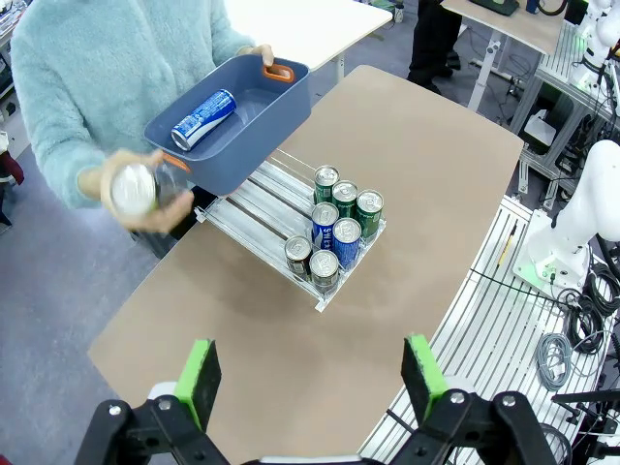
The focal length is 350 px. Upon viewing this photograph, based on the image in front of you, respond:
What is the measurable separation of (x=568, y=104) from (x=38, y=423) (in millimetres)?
3590

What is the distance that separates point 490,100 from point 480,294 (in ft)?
6.704

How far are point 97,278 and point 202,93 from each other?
1.561 meters

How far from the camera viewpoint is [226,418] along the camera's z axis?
0.608 m

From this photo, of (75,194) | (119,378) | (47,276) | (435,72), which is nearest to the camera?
(75,194)

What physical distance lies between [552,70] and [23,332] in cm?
328.7

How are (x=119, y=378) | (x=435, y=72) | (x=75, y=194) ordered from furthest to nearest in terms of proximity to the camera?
(x=435, y=72) > (x=119, y=378) > (x=75, y=194)

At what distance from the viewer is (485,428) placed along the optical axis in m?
0.085

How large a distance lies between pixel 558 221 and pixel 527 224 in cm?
19.7

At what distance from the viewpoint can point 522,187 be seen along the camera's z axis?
177.0 centimetres

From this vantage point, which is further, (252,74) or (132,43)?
(252,74)

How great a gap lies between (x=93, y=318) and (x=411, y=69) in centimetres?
253.5

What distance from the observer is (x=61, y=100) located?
0.498 meters

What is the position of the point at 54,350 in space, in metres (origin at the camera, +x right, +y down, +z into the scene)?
(-1.445, 0.650, 1.514)

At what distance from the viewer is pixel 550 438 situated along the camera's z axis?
2.049ft

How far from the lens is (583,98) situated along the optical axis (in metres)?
1.235

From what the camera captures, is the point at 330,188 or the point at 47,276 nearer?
the point at 330,188

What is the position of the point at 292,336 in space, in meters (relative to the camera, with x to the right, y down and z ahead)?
(-0.037, 0.205, 0.683)

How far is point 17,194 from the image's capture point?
6.833 ft

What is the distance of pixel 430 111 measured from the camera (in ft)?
3.134

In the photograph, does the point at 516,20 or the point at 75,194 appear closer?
the point at 75,194

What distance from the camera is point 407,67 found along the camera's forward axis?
241.8 cm

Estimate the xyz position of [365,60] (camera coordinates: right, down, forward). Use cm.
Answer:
(43.0, -136.5, 247.1)
